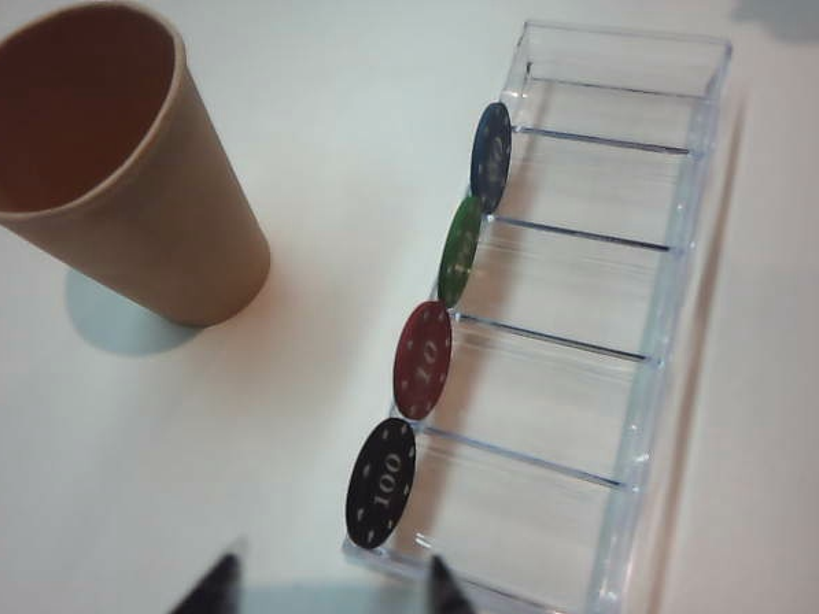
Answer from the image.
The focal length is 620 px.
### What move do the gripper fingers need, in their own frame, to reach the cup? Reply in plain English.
97 millimetres left, 33 millimetres up and 150 millimetres forward, gripper frame.

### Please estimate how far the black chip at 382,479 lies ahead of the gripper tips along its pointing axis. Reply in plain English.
Approximately 71 millimetres.

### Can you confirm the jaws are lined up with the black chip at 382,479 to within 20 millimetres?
no

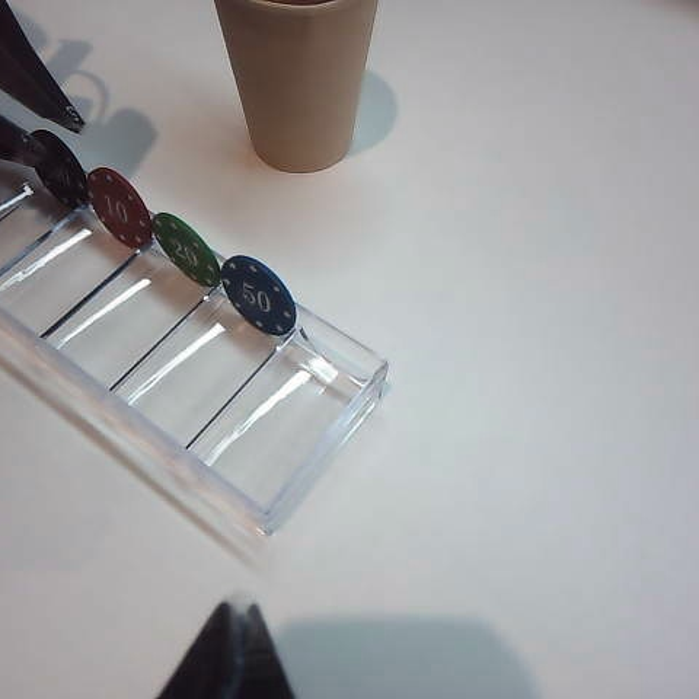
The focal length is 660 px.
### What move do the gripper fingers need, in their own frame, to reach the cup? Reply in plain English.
3 millimetres right, 44 millimetres up and 227 millimetres forward, gripper frame.

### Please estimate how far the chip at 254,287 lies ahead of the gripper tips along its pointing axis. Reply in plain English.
Approximately 175 millimetres.

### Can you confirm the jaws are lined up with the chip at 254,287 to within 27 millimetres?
no

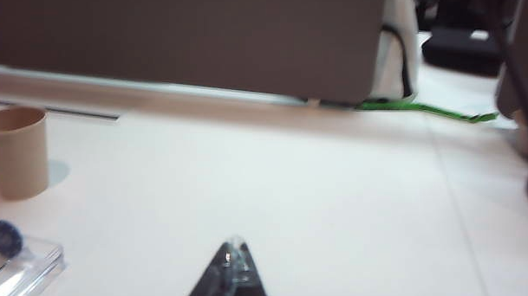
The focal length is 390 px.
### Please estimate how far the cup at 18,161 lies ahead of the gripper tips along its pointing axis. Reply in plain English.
Approximately 266 millimetres.

